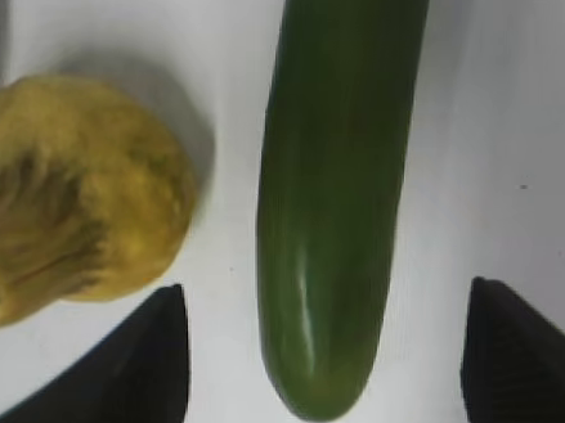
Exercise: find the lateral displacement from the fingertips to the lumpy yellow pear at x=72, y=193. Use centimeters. 7 cm to the left.
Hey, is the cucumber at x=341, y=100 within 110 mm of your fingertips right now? Yep.
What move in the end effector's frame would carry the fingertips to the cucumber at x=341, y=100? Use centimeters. 1 cm to the right; 2 cm up; 7 cm forward.
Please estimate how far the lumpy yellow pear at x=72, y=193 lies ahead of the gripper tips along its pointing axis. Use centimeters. Approximately 6 cm.
